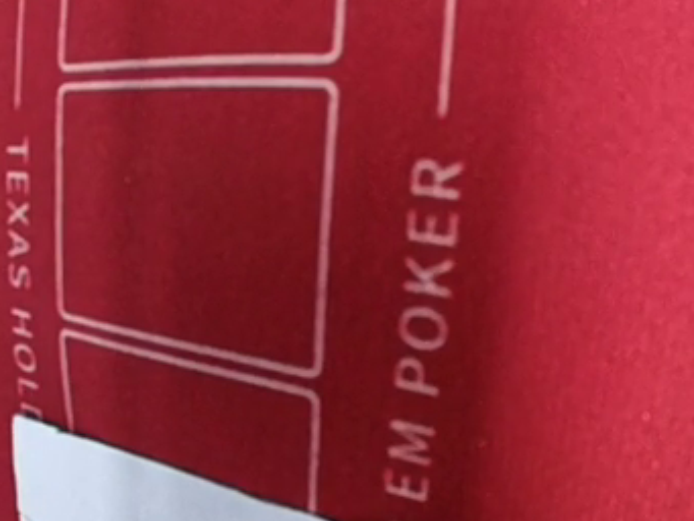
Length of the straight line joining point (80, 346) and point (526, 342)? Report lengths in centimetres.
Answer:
6.6 centimetres
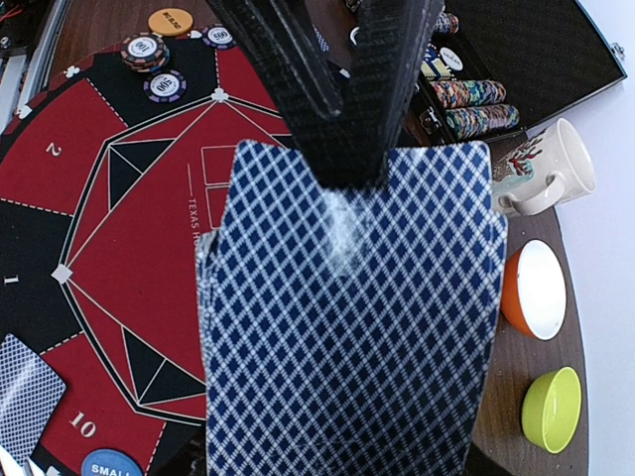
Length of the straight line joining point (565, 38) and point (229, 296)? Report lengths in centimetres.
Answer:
59.9 centimetres
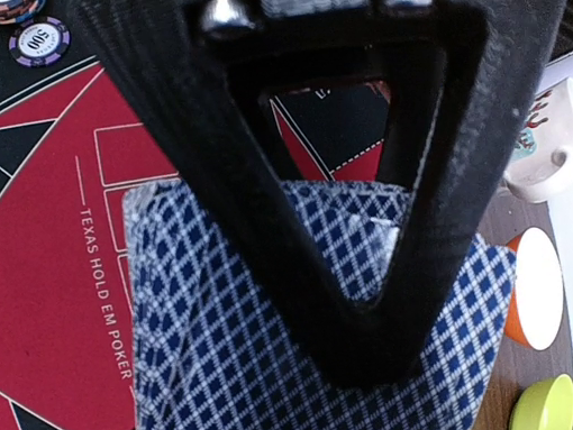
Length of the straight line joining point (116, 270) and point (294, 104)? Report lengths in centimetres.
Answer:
16.8 centimetres
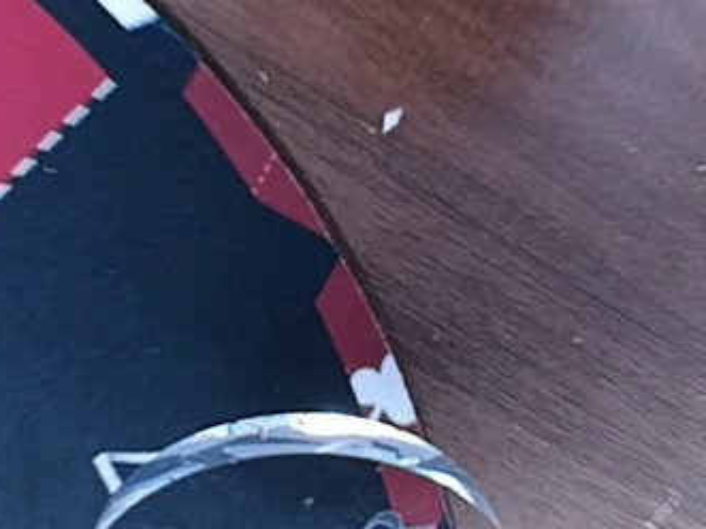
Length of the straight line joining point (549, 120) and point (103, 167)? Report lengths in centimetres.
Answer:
9.2 centimetres
